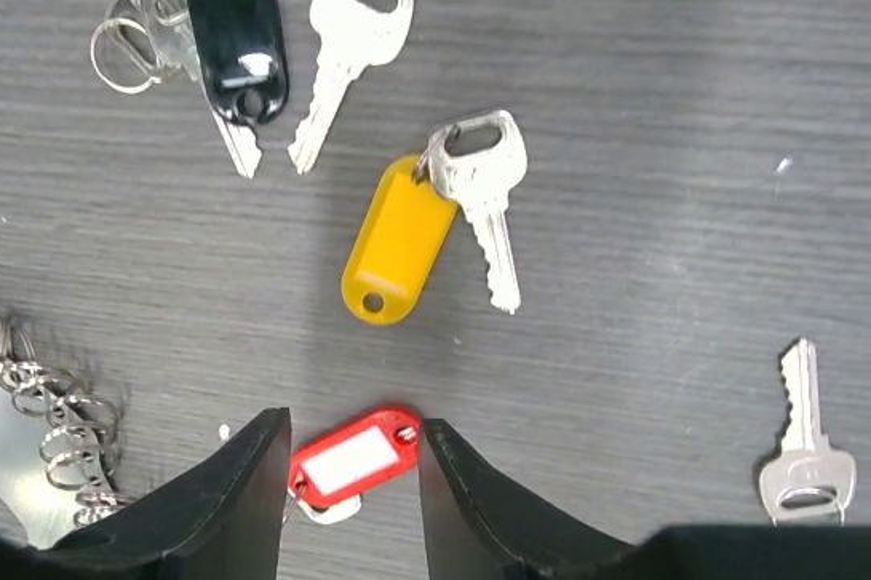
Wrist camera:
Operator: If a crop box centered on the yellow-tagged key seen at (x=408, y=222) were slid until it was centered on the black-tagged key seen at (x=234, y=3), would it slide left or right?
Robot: Left
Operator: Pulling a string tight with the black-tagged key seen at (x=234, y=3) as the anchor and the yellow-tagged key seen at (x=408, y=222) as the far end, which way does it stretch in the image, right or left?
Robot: Right
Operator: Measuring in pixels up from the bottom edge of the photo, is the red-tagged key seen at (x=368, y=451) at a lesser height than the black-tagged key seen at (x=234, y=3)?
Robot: Yes
